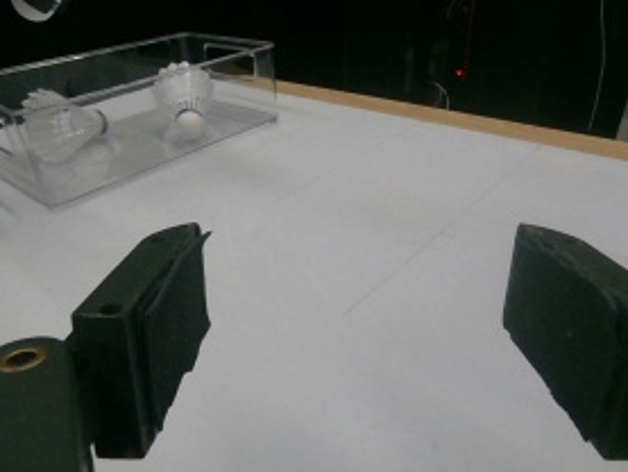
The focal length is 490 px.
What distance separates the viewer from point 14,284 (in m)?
0.294

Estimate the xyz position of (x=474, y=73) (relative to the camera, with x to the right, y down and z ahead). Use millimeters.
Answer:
(592, -595, 1813)

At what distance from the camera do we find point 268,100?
50.3cm

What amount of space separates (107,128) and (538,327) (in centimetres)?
36.6

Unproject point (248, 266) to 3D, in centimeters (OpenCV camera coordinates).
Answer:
(-3.9, 1.8, 29.6)

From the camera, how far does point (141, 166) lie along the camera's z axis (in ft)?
1.376

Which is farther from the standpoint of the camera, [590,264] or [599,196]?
[599,196]

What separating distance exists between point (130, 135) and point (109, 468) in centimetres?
28.1

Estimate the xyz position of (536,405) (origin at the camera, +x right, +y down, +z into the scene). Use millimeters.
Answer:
(90, 69, 198)

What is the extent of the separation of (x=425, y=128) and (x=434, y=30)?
5.051 ft

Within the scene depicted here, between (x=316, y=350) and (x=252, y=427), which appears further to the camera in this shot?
(x=316, y=350)

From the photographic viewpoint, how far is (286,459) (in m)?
0.185

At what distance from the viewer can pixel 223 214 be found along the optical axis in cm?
35.3

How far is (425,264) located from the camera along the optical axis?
0.286 m

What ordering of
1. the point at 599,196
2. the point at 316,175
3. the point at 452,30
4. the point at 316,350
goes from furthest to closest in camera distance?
1. the point at 452,30
2. the point at 316,175
3. the point at 599,196
4. the point at 316,350

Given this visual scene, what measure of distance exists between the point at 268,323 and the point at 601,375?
7.53 inches

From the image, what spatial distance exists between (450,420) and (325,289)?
102mm

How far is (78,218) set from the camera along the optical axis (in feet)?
1.185

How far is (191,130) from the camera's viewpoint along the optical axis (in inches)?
17.48

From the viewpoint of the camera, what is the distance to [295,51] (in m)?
1.305

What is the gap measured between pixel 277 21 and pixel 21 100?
2.877 ft

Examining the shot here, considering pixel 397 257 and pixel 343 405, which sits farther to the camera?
pixel 397 257

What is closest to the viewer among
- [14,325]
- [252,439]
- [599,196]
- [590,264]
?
[590,264]
